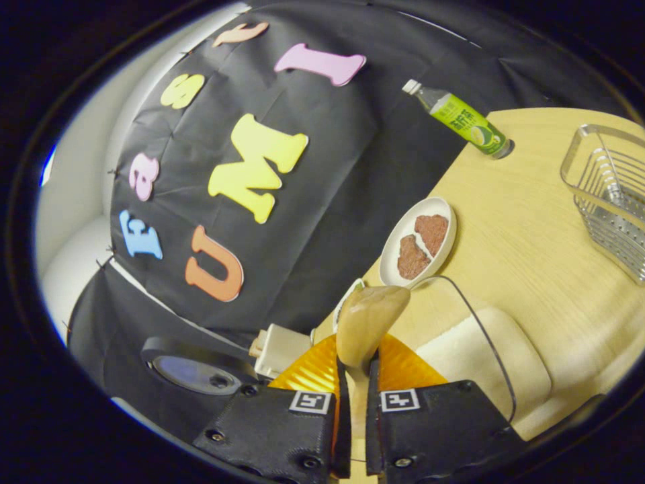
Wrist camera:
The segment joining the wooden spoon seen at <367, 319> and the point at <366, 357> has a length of 1.0in.
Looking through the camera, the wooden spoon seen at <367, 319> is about 3.5in away.
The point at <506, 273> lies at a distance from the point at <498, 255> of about 1.5in.
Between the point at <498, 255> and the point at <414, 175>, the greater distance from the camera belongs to the point at <414, 175>.
